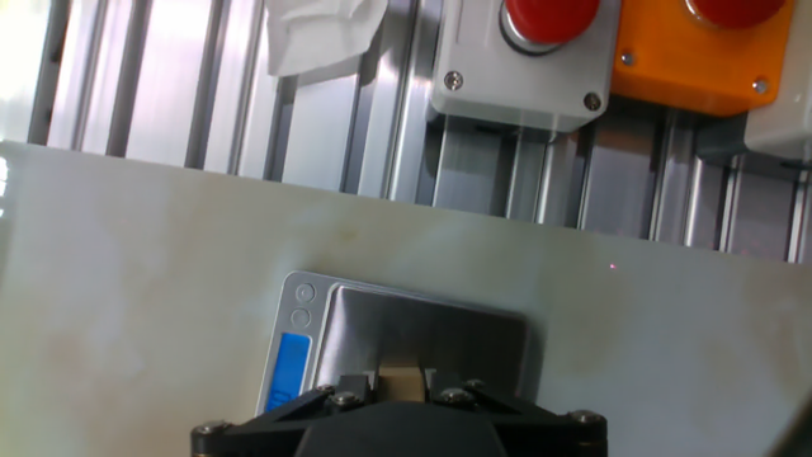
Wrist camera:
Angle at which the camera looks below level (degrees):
87°
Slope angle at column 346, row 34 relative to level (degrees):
7°
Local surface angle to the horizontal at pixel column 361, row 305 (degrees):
3°
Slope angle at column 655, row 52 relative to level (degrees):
8°
